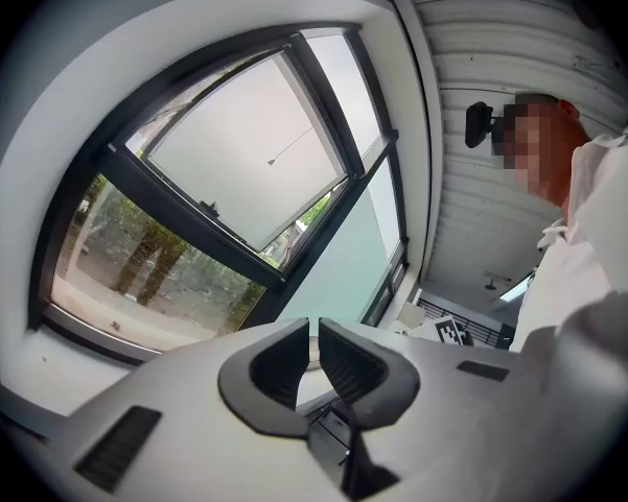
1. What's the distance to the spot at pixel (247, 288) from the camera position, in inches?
approx. 34.7 inches
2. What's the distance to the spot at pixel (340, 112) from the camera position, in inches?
approx. 24.4 inches
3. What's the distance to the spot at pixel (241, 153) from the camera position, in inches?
approx. 25.5 inches
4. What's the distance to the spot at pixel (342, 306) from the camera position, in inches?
approx. 62.7 inches
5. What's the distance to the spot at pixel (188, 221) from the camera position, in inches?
approx. 16.5 inches
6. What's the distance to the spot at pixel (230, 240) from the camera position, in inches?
approx. 21.6 inches
